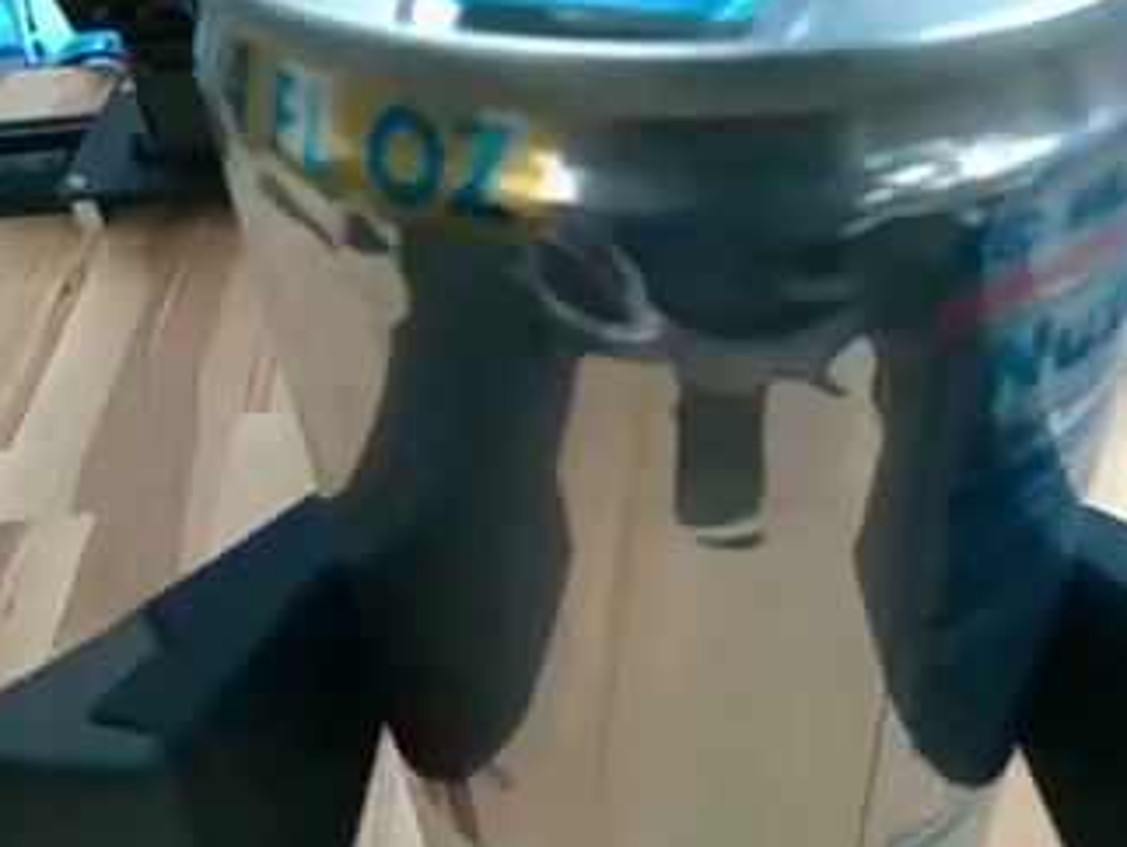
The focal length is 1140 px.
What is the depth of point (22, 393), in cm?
47.0
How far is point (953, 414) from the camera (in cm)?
6.3
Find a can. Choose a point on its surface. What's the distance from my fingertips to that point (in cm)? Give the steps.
Where the fingertips would meet: at (717, 506), depth ~ 10.9 cm
Can: at (596, 85), depth ~ 5.3 cm
Ahead = object depth - fingertip depth = 5.3 - 10.9 = -5.6 cm
Right of the fingertips ~ -1.1 cm
Down from the fingertips ~ -2.9 cm
Distance = sqrt(ahead**2 + right**2 + down**2) = sqrt((-5.6)**2 + (-1.1)**2 + (-2.9)**2) = 6.4 cm
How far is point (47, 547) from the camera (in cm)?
40.0
